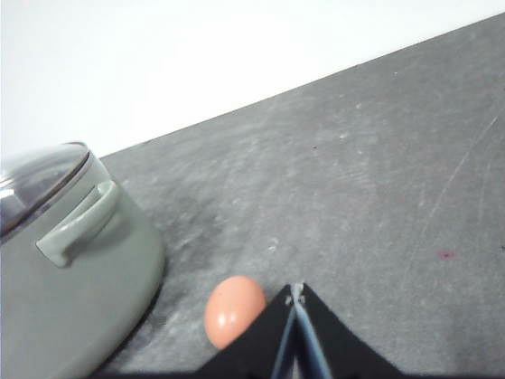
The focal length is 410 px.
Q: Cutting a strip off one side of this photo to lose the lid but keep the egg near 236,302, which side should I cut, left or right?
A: left
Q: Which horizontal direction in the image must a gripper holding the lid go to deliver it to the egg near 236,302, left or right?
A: right
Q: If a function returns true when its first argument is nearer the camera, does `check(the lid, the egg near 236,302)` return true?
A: no
